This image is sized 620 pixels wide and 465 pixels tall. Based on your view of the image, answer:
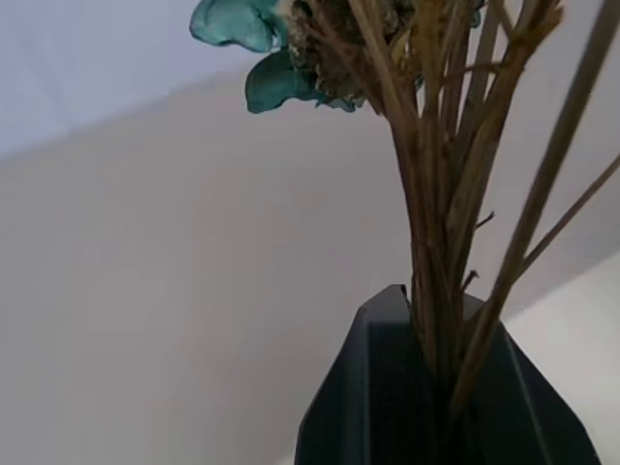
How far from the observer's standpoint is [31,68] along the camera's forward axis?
0.522 meters

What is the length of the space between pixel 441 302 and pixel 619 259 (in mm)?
378

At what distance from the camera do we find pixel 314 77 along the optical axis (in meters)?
0.102

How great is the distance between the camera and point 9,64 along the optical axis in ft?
1.683

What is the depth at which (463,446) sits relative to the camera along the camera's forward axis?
6.3 centimetres

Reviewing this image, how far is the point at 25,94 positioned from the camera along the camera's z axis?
532 mm

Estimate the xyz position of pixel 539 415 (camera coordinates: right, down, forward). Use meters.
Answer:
(0.026, 0.021, 0.064)

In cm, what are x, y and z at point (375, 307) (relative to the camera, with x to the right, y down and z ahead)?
(0.9, 1.0, 7.9)

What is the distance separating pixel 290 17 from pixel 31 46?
48.8cm

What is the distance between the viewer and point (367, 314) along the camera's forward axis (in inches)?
3.03

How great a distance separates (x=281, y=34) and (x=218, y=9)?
14mm

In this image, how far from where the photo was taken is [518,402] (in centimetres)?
6.4

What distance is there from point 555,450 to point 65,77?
56.0 cm

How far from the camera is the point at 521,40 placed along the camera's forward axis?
0.064 m

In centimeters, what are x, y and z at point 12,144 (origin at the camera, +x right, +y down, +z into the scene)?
(-26.8, -7.9, 55.2)

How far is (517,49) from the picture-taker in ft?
0.213
